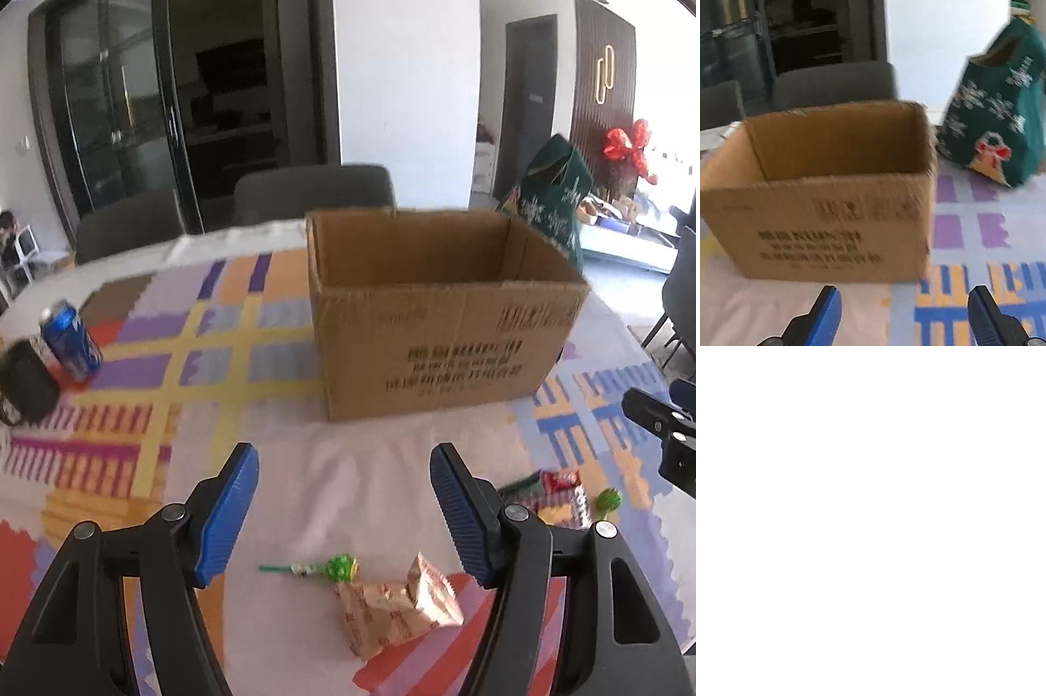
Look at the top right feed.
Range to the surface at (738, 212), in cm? Somewhere near 23.0 centimeters.
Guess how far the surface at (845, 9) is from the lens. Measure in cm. It's roughly 142.6 centimeters from the lens.
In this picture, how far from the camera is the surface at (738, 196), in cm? Close to 21.8 centimeters.
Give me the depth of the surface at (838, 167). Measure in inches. I'd say 14.5 inches.
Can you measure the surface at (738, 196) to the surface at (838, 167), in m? About 0.167 meters.
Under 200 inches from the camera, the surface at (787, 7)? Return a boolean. true
